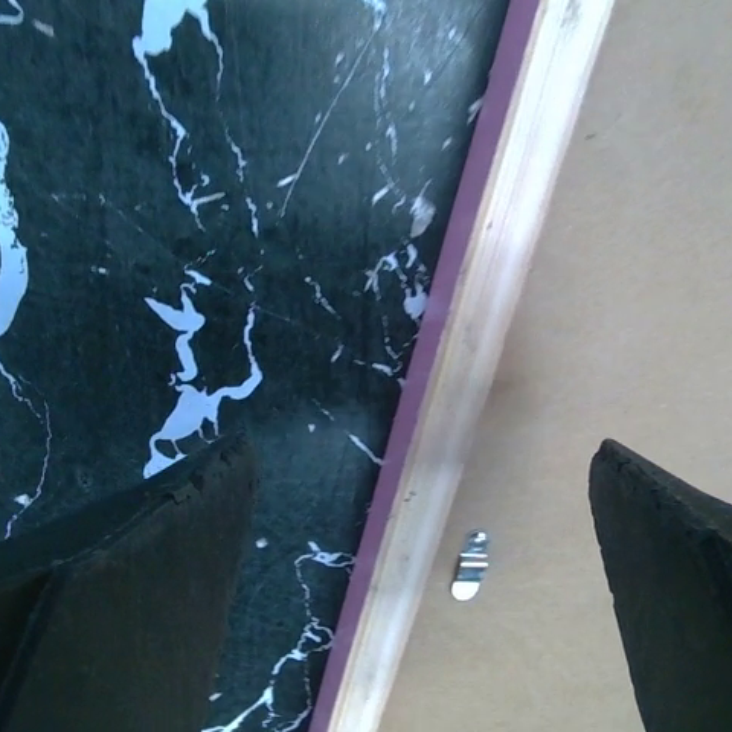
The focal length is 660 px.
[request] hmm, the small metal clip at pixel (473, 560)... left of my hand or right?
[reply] Right
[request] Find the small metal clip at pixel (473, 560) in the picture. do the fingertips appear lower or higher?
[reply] Higher
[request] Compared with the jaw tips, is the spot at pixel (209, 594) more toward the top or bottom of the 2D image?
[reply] Bottom
